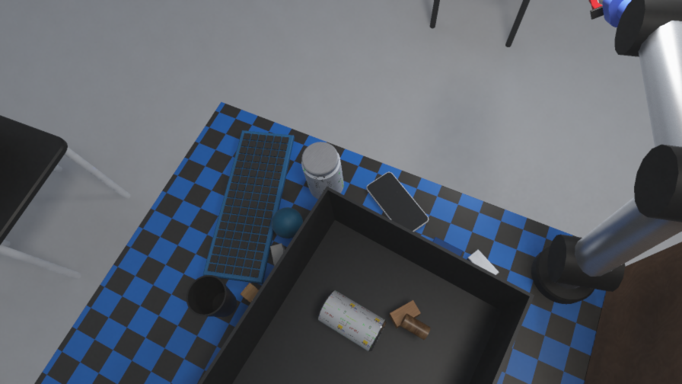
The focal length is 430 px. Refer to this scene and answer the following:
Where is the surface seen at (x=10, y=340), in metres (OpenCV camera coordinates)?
(-1.301, 0.583, 1.698)

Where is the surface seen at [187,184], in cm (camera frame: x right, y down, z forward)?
(-36.2, -1.7, 101.9)

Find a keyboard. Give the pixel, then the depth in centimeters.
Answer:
[250, 207], 96.9 centimeters

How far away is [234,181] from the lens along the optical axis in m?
0.995

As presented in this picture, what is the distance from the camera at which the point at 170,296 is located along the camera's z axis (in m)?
0.917

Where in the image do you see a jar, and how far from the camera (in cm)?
(322, 168), 85.6 cm

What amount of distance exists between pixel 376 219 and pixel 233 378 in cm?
41.1

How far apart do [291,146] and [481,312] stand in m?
0.556

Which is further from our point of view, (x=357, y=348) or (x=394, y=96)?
(x=394, y=96)

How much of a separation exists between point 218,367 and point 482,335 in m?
0.495

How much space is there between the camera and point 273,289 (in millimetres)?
791

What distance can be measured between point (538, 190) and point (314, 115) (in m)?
1.032

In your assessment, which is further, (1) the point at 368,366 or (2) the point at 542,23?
(2) the point at 542,23

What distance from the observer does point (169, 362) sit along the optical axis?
865 mm

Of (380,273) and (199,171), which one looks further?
(199,171)

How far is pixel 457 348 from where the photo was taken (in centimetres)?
83.6

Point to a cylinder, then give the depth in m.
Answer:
[415,326], 0.799 m

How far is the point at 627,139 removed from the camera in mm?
1861

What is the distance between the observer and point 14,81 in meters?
2.219

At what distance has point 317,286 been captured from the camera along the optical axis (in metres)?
0.901
